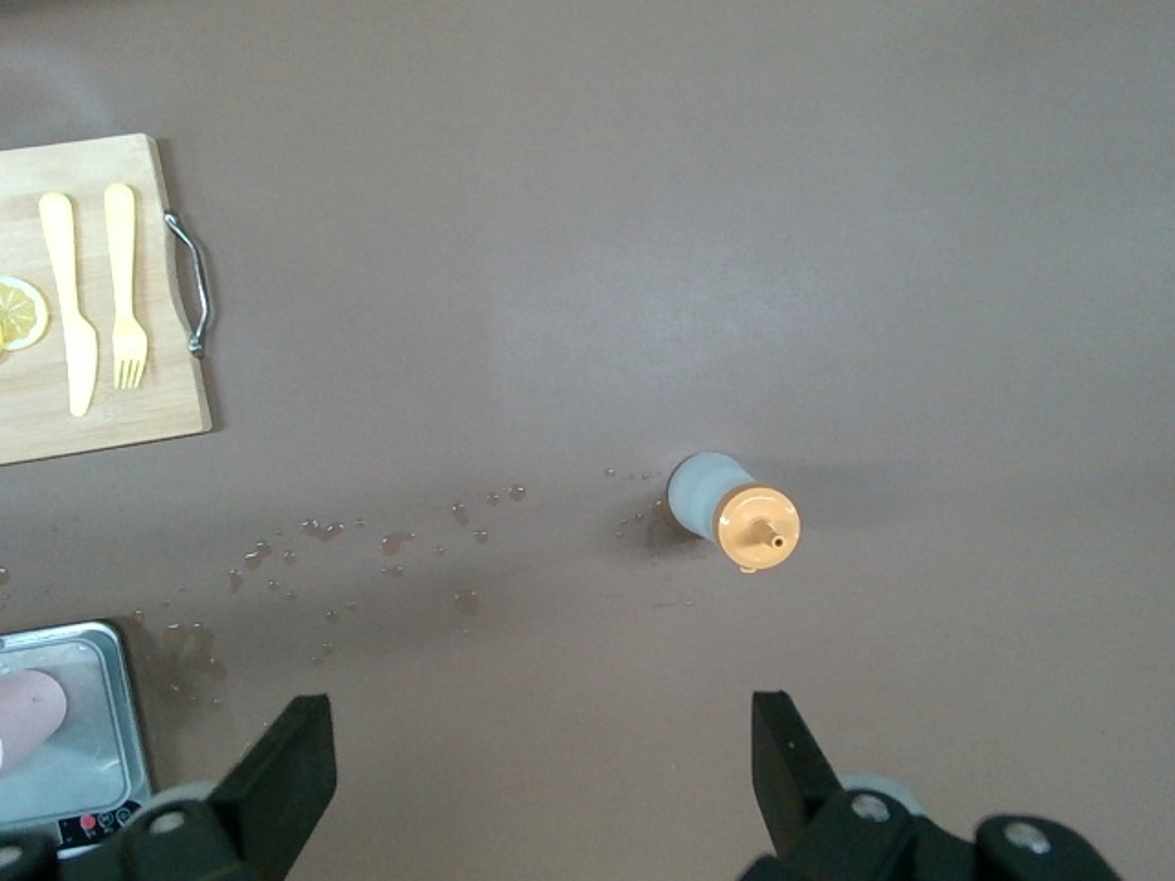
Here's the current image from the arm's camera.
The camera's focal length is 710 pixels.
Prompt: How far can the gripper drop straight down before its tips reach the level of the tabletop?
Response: 44.1 centimetres

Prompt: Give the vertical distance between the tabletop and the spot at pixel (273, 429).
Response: 0.0 centimetres

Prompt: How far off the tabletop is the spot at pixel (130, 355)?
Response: 2.4 centimetres

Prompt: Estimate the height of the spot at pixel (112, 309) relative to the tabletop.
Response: 2.0 centimetres

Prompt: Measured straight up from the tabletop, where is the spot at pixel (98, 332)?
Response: 2.1 centimetres

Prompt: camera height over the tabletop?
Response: 60.0 centimetres

